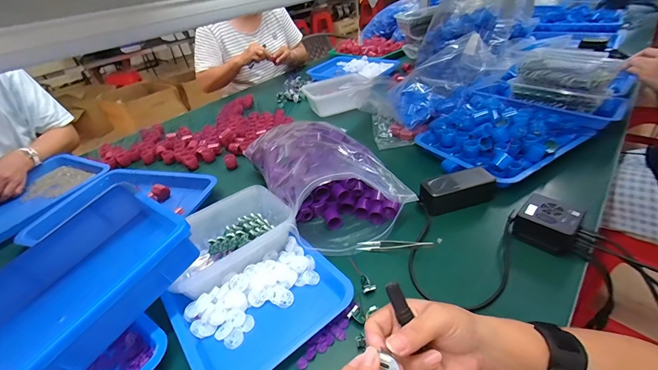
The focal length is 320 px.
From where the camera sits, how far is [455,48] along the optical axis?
85.2 cm

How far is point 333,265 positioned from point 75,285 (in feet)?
1.305

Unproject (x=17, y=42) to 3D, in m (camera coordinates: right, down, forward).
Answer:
(-0.278, -0.127, 0.282)

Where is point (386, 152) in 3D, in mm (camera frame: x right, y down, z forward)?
(153, -87, 840)

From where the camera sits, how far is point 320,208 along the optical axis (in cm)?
62.4

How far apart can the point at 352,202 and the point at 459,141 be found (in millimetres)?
297

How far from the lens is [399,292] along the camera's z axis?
0.971ft

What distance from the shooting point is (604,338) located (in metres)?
0.319

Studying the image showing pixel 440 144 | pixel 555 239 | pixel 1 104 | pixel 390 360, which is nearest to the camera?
pixel 390 360

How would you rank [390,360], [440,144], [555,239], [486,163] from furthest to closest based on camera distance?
[440,144]
[486,163]
[555,239]
[390,360]

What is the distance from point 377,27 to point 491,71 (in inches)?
40.58

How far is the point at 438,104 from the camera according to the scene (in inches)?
33.17

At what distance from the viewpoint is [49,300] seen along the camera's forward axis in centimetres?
47.4

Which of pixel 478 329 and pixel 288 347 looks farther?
pixel 288 347

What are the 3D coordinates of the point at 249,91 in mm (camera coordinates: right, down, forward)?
(-313, -370, 1251)

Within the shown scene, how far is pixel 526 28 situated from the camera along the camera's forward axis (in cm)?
147.6

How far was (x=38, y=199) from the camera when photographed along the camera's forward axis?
79.9cm

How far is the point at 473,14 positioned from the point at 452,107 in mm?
393

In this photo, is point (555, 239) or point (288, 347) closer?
point (288, 347)

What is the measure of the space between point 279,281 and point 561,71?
0.826m

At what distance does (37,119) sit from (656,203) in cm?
171.4

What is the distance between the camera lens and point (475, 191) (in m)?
0.594

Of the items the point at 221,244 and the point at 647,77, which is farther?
the point at 647,77
